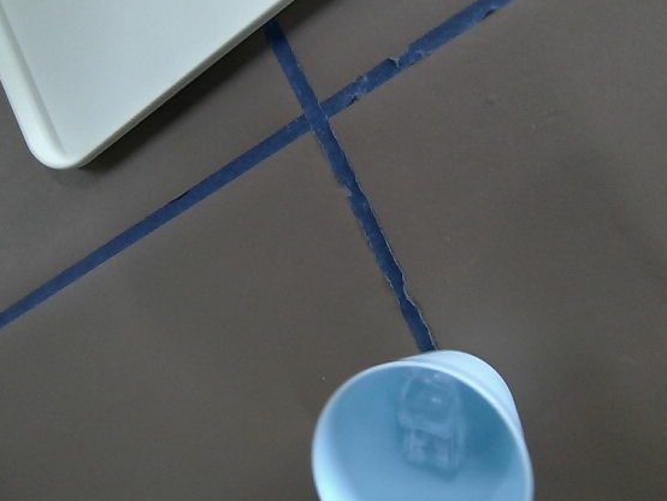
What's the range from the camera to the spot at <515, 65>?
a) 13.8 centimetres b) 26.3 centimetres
b)
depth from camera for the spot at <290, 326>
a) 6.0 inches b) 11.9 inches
b)
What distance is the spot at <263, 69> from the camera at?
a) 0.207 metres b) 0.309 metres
b)
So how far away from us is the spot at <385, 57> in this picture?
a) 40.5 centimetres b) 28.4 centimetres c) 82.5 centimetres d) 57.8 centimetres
b)
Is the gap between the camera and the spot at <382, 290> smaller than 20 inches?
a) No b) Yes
b)
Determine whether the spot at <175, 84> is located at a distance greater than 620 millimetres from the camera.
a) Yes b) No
b)
